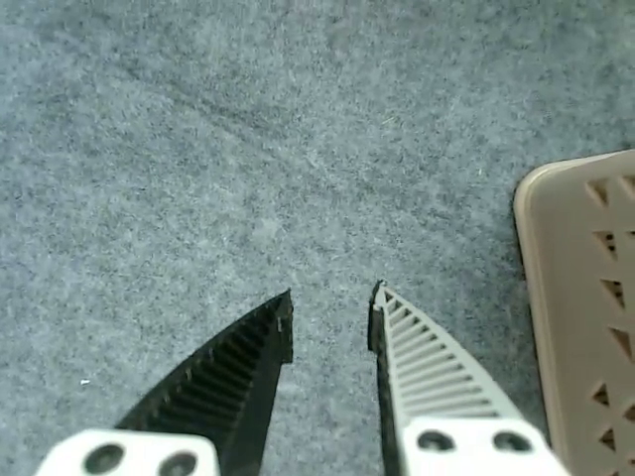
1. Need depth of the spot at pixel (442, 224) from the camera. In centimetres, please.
18.4 centimetres
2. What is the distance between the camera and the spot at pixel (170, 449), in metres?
0.073 metres
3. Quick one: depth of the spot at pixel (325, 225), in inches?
7.2 inches
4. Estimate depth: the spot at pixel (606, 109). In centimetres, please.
18.6 centimetres
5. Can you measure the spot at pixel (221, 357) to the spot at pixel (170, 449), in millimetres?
31 millimetres
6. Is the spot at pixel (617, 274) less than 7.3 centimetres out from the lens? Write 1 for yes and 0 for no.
0
